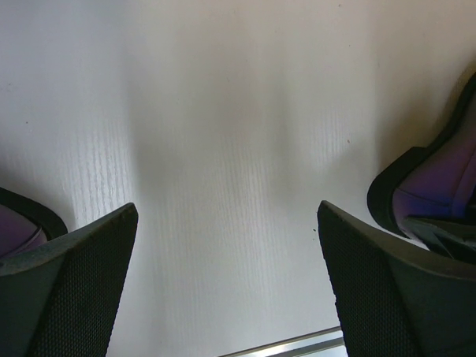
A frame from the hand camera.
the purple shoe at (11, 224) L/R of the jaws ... Left
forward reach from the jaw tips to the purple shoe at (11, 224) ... 2 cm
